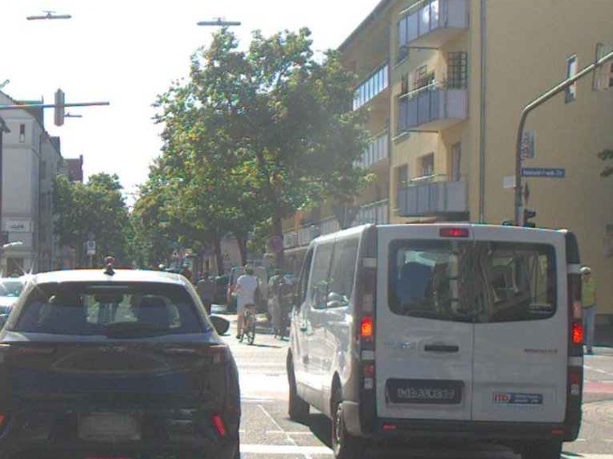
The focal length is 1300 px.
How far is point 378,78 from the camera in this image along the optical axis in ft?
185

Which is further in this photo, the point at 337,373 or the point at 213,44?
the point at 213,44

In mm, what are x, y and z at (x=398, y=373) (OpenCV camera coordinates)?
(707, 1069, 10199)

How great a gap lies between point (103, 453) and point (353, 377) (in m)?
3.18

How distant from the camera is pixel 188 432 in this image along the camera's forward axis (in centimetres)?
816

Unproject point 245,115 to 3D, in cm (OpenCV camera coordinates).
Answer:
(-226, -399, 4814)

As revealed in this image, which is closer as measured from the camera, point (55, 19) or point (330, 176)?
point (55, 19)

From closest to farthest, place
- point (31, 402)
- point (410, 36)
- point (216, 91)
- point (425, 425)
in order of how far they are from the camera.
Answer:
point (31, 402), point (425, 425), point (410, 36), point (216, 91)

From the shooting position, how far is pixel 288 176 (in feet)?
169

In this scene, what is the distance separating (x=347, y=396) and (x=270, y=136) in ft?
117

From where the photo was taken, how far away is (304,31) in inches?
2047

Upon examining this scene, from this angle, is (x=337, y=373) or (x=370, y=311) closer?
(x=370, y=311)

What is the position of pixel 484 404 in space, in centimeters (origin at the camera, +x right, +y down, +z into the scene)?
(137, 130, 1028)

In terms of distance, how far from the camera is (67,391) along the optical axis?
7916 mm

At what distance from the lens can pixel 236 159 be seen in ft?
169

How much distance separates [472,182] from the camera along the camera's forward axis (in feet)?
136

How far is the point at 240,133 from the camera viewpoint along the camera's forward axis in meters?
47.0

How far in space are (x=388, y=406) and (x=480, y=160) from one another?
3184 centimetres

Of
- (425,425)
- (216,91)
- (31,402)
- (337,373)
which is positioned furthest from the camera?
(216,91)

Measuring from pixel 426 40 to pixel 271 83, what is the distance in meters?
11.0

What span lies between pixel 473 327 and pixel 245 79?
43118 mm

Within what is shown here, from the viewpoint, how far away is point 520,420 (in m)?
10.3

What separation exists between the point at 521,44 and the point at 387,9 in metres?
13.1
